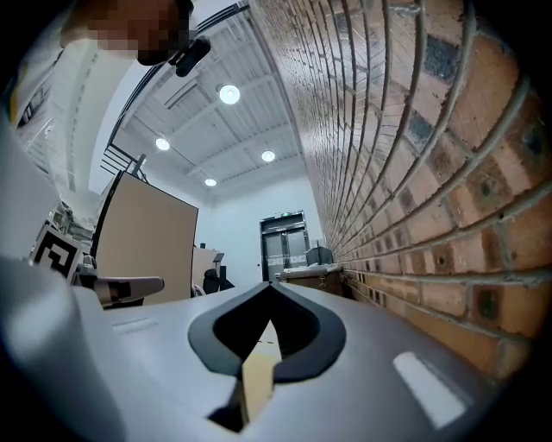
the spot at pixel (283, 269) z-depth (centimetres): 457.1
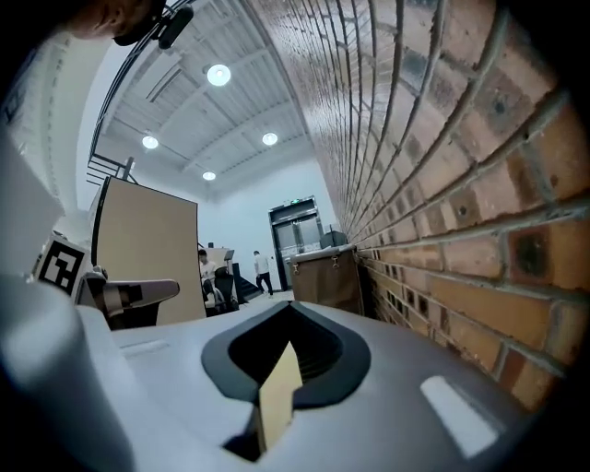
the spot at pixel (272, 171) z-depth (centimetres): 560.3
